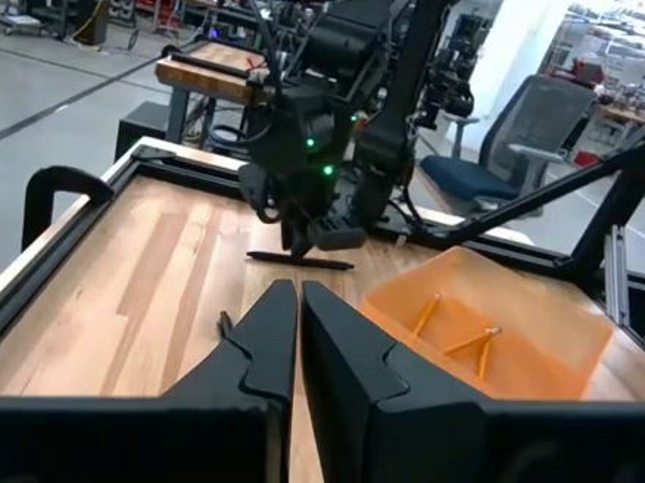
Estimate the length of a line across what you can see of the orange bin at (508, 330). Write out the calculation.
True size ≈ 23.7 cm
Opposite edges: (392, 278), (591, 372)
Size in the image = √((591 − 392)² + (372 − 278)²) = 220 px
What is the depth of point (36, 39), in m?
5.579
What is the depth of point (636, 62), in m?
4.441
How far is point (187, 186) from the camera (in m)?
0.744
